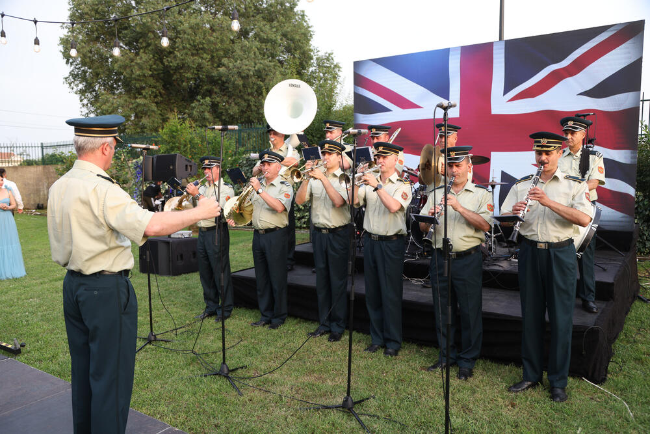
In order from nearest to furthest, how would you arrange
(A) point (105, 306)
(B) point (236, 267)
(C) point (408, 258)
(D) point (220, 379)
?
(A) point (105, 306) → (D) point (220, 379) → (C) point (408, 258) → (B) point (236, 267)

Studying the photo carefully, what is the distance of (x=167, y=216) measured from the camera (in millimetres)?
2385

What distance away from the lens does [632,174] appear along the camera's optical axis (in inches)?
278

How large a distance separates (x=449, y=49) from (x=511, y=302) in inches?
209

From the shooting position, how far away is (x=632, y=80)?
6.90 metres

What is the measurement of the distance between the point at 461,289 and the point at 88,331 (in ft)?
9.92

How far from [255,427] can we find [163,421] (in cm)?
74

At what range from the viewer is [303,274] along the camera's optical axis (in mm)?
6457

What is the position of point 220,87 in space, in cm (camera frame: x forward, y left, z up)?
(2394, 565, 700)

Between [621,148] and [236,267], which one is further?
[236,267]

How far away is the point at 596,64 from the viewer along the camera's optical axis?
7141 mm

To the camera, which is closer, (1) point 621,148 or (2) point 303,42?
(1) point 621,148

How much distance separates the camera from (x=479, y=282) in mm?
4094

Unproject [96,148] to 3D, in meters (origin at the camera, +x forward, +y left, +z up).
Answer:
(2.48, 1.28, 0.38)

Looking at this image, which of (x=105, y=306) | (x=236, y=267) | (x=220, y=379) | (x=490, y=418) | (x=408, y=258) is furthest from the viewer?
(x=236, y=267)

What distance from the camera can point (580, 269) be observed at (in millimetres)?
4926

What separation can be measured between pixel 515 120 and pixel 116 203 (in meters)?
7.29

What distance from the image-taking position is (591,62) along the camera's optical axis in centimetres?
718

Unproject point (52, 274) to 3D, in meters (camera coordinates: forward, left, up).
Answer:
(8.34, 5.15, -1.09)

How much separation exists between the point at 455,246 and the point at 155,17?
22612mm

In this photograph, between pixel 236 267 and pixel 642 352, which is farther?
pixel 236 267

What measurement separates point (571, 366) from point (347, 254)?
242 centimetres

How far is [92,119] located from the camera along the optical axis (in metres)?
2.48
